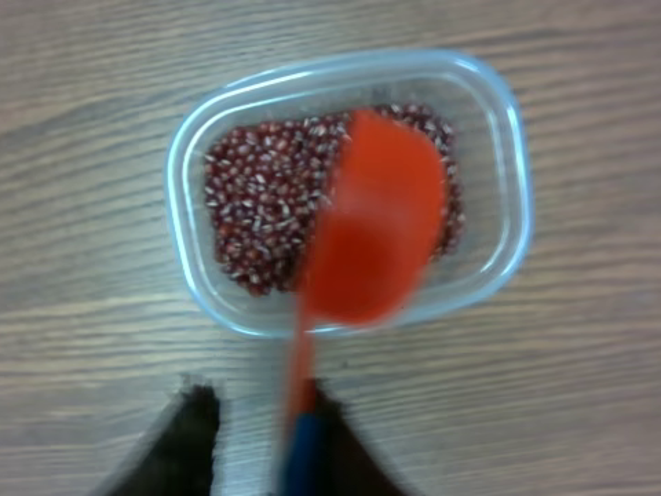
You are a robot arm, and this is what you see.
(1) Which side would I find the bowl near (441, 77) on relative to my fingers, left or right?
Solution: Right.
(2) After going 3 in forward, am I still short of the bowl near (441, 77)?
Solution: Yes.
